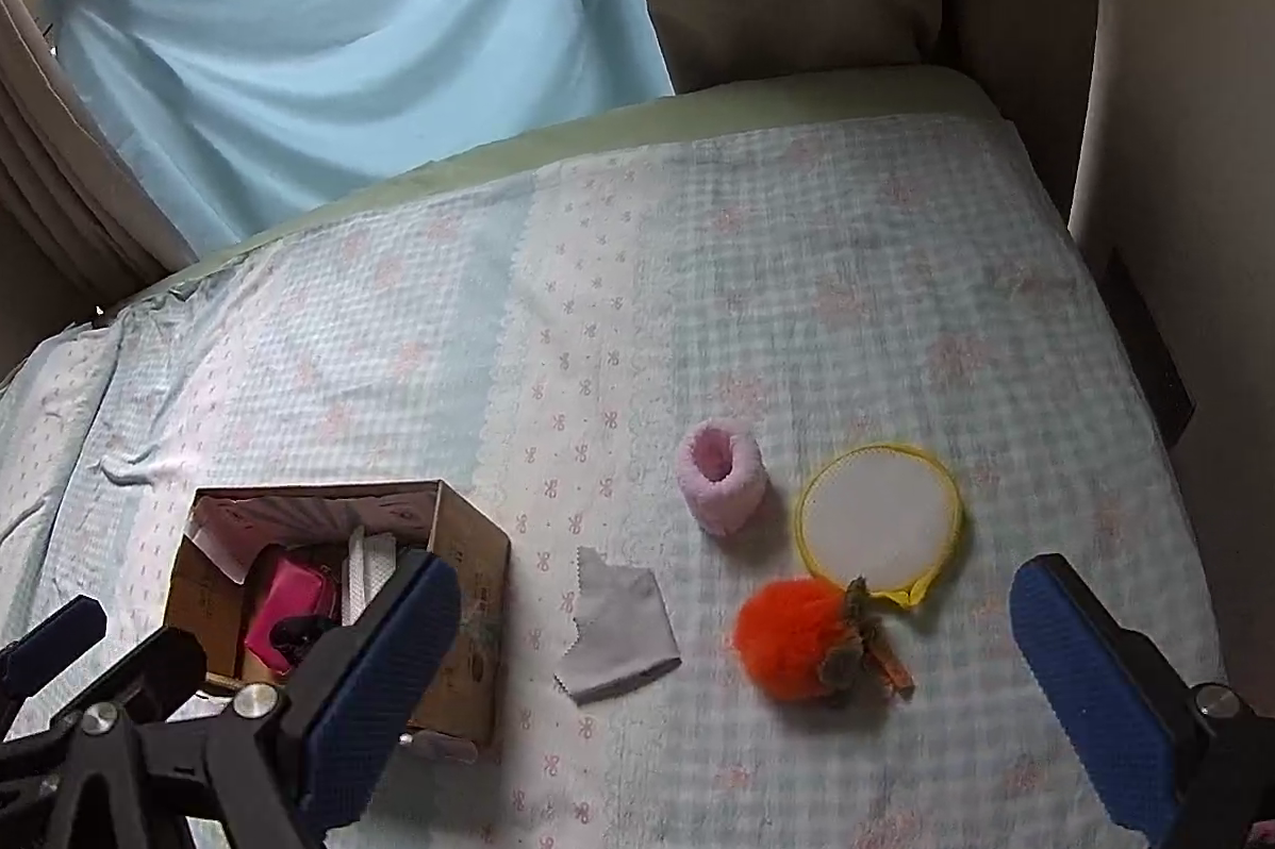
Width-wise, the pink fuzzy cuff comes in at two inches.
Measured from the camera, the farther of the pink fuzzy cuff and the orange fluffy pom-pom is the pink fuzzy cuff.
